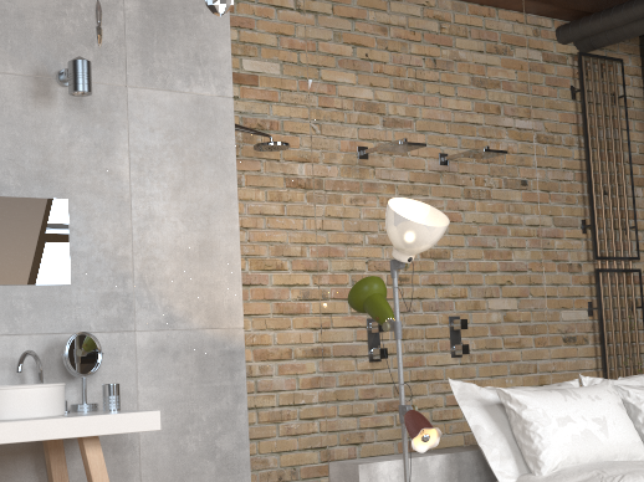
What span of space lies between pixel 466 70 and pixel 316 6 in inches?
36.4

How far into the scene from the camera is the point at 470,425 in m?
4.77

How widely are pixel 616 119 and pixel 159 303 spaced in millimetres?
2760

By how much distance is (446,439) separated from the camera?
5.12 meters

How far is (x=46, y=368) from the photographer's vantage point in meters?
4.68

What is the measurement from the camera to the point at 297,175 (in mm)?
6109

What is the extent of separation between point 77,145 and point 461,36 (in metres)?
1.97

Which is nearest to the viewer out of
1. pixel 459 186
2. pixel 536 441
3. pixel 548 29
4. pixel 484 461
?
pixel 536 441

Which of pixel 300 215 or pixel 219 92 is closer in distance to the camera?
pixel 219 92

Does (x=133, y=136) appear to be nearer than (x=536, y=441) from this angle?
No

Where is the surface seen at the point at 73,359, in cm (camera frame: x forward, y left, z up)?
(463, 105, -50)

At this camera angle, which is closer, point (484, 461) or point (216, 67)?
point (484, 461)

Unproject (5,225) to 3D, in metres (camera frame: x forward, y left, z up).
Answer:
(4.65, 1.34, 0.07)

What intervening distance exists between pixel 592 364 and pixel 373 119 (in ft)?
5.92

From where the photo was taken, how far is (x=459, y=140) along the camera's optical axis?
5390mm

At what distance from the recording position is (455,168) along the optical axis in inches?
211

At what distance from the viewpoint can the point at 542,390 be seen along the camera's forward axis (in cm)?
485

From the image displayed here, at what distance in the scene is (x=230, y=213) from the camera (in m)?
5.32

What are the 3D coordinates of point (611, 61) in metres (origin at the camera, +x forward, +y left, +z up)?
(6.14, -1.60, 0.99)

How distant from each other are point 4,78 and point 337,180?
1.52 m

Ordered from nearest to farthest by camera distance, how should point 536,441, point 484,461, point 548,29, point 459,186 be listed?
1. point 536,441
2. point 484,461
3. point 459,186
4. point 548,29

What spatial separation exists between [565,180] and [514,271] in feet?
2.09

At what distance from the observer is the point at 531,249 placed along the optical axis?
5.60 metres
